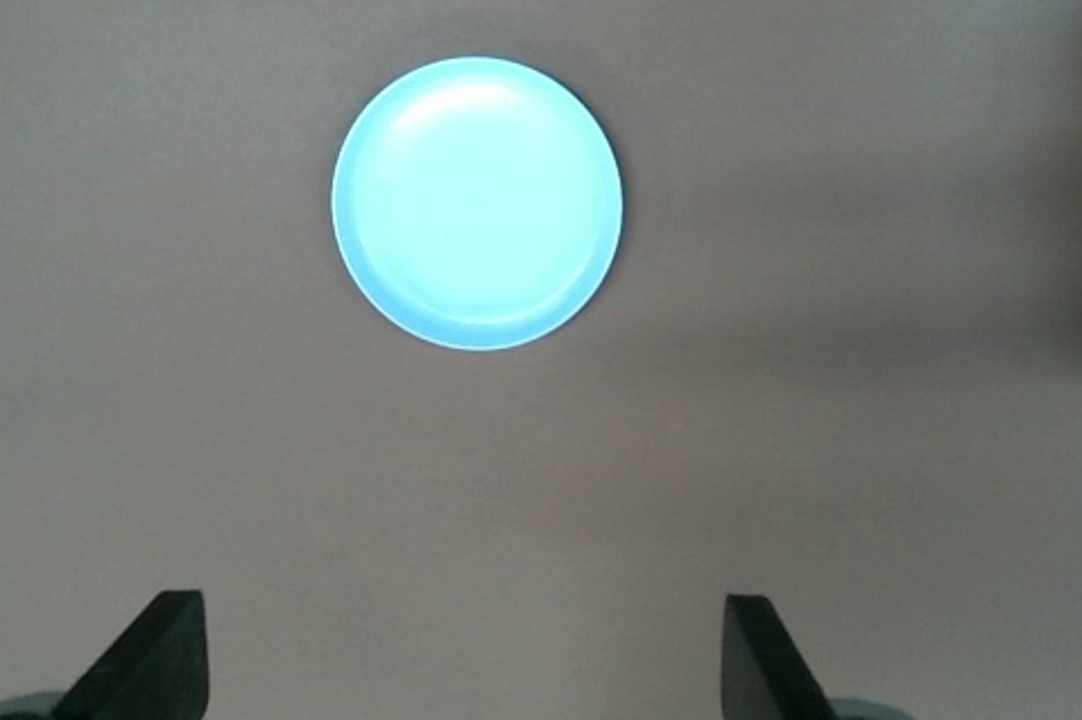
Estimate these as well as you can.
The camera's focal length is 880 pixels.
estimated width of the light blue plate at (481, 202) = 19 cm.
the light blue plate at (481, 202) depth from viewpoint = 57 cm.
